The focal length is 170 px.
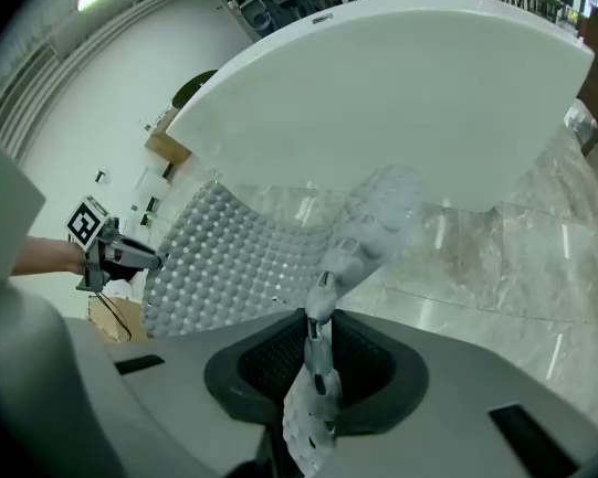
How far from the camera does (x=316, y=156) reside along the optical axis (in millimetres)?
526

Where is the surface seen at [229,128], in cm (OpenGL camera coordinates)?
(-26.2, 39.3, -51.8)

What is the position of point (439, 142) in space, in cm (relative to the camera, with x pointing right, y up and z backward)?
(31.8, 22.1, -26.7)

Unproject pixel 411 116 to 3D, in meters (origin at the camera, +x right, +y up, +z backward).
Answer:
(0.227, 0.254, -0.246)

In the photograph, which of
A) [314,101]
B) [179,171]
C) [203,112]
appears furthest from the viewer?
[179,171]

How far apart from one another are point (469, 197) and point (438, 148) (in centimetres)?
23.6

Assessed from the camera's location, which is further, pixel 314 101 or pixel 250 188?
pixel 250 188

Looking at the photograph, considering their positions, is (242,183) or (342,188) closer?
(342,188)

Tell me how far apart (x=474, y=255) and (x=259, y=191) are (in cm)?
107.9

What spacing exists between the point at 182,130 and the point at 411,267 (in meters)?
1.109

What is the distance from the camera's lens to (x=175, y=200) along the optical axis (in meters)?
1.842

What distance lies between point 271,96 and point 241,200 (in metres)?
0.787

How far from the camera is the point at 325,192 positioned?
29.22 inches

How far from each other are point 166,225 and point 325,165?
2.080 meters

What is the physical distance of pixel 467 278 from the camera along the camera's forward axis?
1.232 feet

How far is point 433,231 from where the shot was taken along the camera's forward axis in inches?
18.48

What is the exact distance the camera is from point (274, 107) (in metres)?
0.368

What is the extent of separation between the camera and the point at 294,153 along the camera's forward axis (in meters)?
0.560

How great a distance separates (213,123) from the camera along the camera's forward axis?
0.506 metres

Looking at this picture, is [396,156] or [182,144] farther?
[182,144]

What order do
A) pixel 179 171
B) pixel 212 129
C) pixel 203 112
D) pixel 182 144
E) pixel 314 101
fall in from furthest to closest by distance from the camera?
pixel 179 171 > pixel 182 144 > pixel 212 129 > pixel 203 112 > pixel 314 101

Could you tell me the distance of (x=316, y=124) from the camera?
1.254 ft

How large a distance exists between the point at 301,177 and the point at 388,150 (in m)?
0.416
